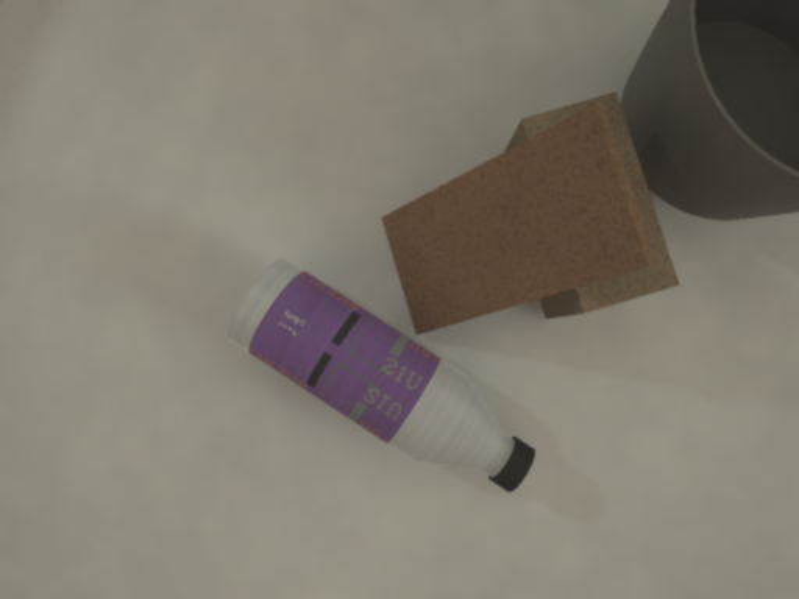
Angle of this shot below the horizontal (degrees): 86
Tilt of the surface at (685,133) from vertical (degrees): 5
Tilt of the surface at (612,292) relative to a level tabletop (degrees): 0
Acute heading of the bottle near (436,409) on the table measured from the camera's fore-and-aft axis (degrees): 57
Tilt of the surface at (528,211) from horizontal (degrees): 46
